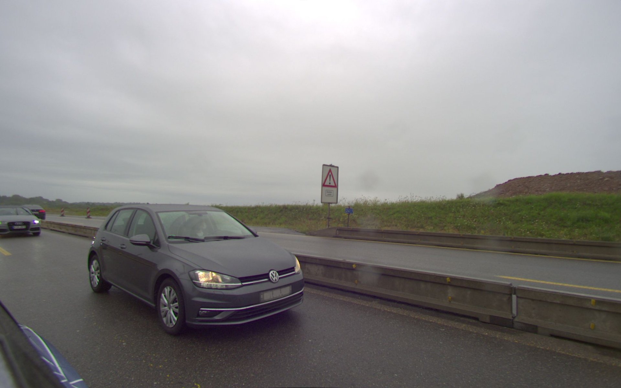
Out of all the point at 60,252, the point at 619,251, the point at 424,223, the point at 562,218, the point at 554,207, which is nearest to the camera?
the point at 619,251

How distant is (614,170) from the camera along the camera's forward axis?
82.0 ft

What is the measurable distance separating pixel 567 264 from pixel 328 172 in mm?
10617

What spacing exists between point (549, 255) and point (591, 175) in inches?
890

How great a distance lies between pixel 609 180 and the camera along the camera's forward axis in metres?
23.9

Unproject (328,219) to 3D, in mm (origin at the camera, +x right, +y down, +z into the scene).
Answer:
(1804, 1978, 25255)

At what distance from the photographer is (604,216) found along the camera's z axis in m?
14.4

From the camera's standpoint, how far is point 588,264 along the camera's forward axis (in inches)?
346

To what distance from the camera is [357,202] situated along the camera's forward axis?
26553 mm

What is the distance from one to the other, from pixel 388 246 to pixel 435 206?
10762 millimetres

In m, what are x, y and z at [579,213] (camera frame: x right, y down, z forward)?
(12.57, 0.91, 14.82)

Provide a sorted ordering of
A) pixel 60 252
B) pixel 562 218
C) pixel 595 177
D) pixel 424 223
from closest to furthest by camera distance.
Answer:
1. pixel 60 252
2. pixel 562 218
3. pixel 424 223
4. pixel 595 177

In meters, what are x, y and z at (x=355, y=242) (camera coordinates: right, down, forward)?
(1.98, 1.94, 12.83)

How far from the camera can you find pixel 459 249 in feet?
35.2

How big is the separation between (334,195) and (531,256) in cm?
963

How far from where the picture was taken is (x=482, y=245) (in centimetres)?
1065

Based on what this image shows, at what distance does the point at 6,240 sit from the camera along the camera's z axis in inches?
537

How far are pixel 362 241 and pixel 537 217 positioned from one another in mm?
9549

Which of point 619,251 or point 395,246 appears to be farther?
point 395,246

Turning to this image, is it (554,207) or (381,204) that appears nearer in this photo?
(554,207)

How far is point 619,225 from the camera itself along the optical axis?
13641mm

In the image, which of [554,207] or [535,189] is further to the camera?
[535,189]

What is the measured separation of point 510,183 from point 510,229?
15.8m
